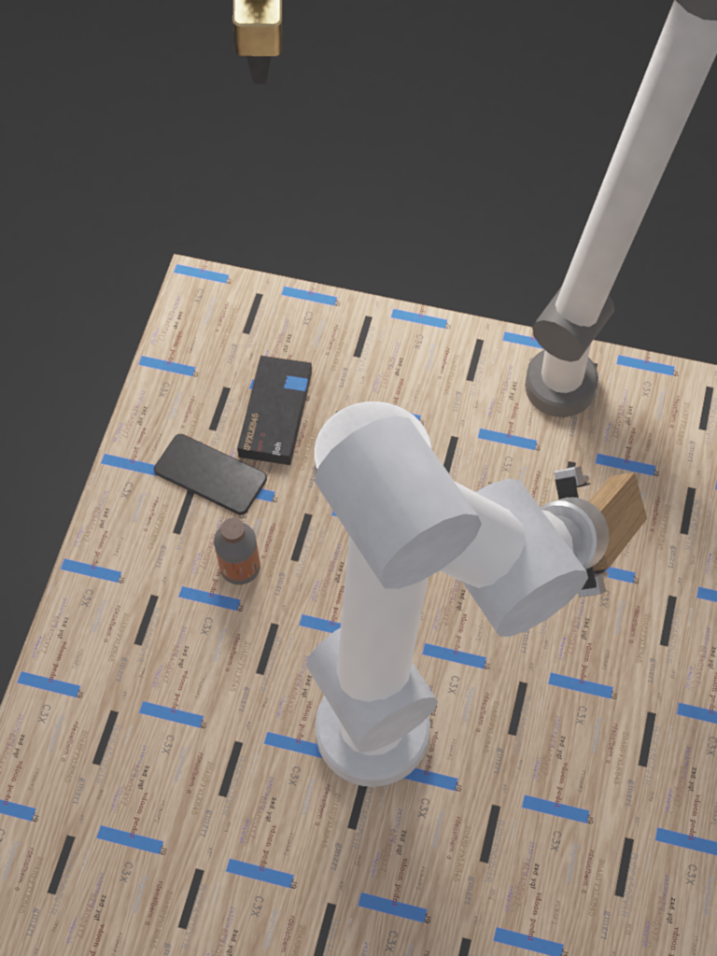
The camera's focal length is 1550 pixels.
Distance of the box near (274, 410) from camera < 500 cm? Answer yes or no.
Answer: yes
Tell me the distance between the camera and the phone near (210, 473). (Unit: cm) Roughly is fine.
Answer: Depth: 210 cm.
Find the real distance, not the image one, between the bottle near (237, 552) and the phone near (210, 473). (Unit: cm) Roughly is fine.
Answer: Looks like 18 cm.
How far into the scene is the bottle near (237, 552), counting from the camera? (Unit: cm) Roughly is fine.
Answer: It's roughly 195 cm from the lens.
